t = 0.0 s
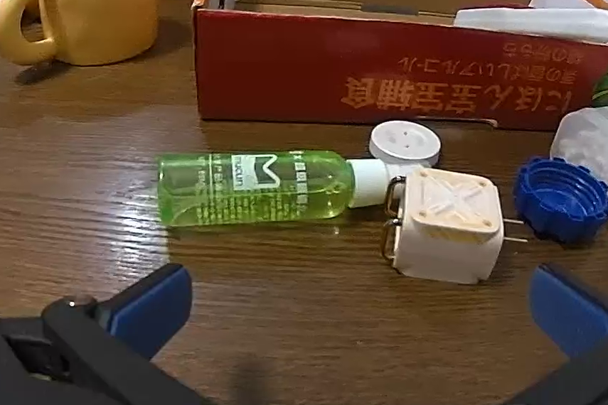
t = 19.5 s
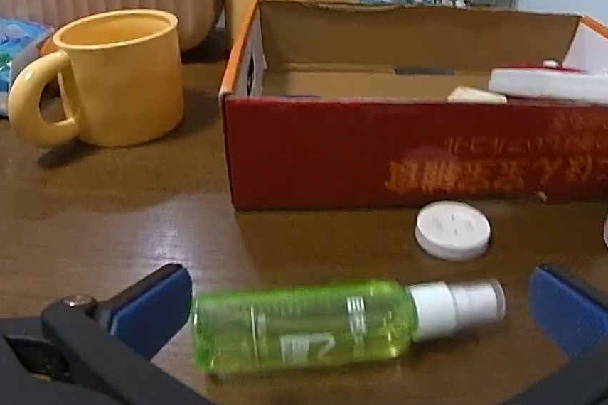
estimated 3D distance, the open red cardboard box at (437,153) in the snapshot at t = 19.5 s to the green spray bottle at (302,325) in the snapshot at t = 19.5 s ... 133 mm
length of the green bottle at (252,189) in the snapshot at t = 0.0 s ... 105 mm
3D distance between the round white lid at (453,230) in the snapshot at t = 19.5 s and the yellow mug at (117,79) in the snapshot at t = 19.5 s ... 233 mm
